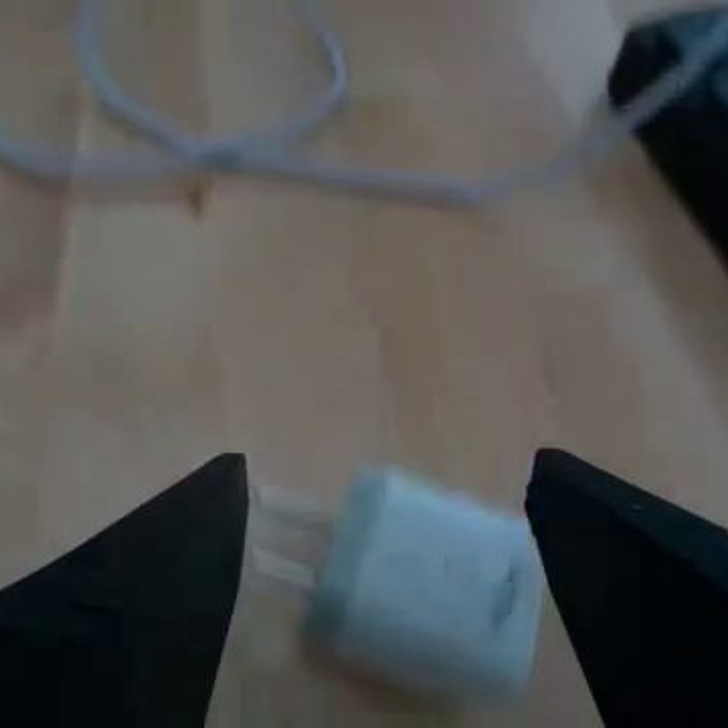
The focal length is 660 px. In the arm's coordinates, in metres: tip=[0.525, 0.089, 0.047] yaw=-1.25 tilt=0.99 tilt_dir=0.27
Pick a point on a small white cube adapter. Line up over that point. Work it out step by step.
Small white cube adapter: pixel (423, 577)
Where the gripper would land: (366, 539)
Error right in the image ≈ 0.011 m
Error up in the image ≈ -0.009 m
Image right, in the arm's axes = (cos(yaw), sin(yaw)) = (cos(-1.25), sin(-1.25)) = (0.315, -0.949)
Image up, in the arm's axes = (-sin(yaw), cos(yaw)) = (0.949, 0.315)
Move = error right · image right + error up · image up = 0.011 · (0.315, -0.949) + (-0.009) · (0.949, 0.315) = (-0.005, -0.013) m
Target = tip + move = (0.525, 0.089) + (-0.005, -0.013) = (0.520, 0.076) m
Distance to move = √((-0.005)² + (-0.013)²) = 0.014 m
Already lined up (within 0.02 m)? 0.014 < 0.02, so yes
